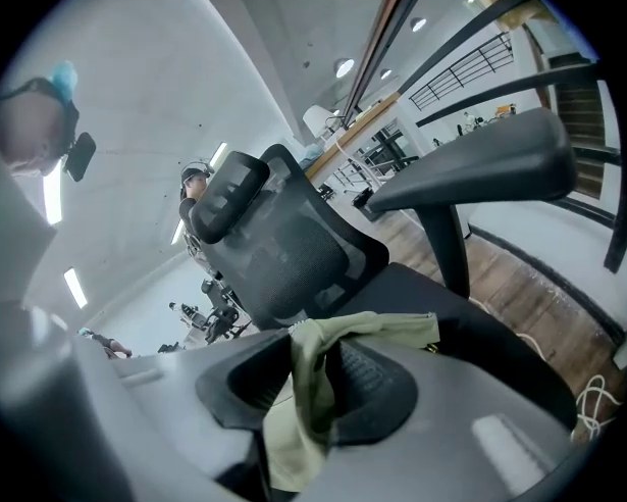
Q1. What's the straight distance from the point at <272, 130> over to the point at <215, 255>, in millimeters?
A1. They're about 4535 mm apart.

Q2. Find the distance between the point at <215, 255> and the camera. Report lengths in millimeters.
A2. 523 mm, roughly.

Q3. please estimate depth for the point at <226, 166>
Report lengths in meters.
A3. Roughly 0.430 m from the viewpoint.

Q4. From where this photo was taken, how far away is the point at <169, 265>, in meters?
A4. 3.855 m, roughly.

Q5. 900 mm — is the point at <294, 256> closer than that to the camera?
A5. yes

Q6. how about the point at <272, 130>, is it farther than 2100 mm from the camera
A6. yes

